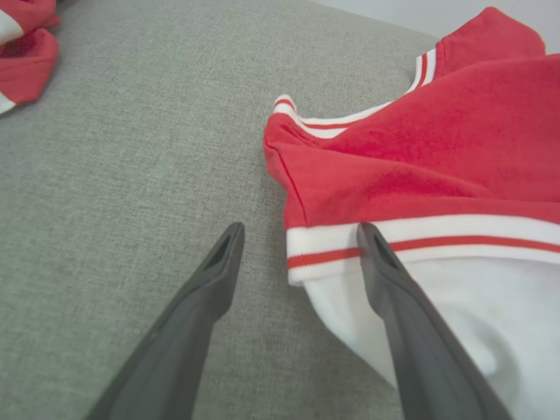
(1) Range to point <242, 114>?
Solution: 0.157 metres
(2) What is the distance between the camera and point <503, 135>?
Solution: 0.137 metres
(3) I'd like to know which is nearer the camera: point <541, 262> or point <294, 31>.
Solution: Point <541, 262>
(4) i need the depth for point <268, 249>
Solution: 0.116 metres
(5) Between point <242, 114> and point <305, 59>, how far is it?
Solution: 0.083 metres
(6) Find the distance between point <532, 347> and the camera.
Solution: 0.091 metres
